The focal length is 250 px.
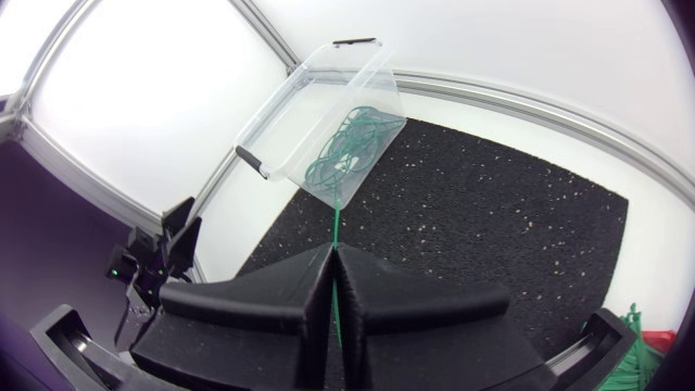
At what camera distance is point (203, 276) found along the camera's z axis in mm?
570

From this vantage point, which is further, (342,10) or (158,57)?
(158,57)

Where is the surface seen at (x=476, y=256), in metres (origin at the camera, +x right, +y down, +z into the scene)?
(0.190, 0.101, 0.289)

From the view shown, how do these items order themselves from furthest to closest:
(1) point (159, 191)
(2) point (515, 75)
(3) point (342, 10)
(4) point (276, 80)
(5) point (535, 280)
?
1. (4) point (276, 80)
2. (1) point (159, 191)
3. (3) point (342, 10)
4. (2) point (515, 75)
5. (5) point (535, 280)

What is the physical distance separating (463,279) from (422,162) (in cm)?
21.0

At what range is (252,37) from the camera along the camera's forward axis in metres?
0.679

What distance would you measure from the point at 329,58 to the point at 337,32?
149 millimetres

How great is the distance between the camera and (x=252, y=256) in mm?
500

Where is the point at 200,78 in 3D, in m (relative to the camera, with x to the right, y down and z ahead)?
(-0.421, -0.322, 0.626)

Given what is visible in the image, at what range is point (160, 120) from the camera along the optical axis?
23.07 inches

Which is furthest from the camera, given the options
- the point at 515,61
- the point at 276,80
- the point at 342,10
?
the point at 276,80

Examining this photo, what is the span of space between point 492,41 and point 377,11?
0.239 metres

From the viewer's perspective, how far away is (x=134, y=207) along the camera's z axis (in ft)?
1.893

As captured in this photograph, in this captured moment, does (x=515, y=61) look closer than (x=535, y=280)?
No

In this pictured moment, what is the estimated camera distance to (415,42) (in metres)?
0.437

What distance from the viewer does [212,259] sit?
590 mm

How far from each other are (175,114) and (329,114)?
58.1 cm

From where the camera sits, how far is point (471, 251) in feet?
0.971

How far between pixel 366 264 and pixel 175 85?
2.545 feet

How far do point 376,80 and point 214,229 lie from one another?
59.5cm

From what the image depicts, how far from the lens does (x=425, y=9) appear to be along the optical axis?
0.344 meters

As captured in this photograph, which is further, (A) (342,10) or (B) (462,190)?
(A) (342,10)

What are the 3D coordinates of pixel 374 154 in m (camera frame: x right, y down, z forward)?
(0.067, -0.052, 0.446)
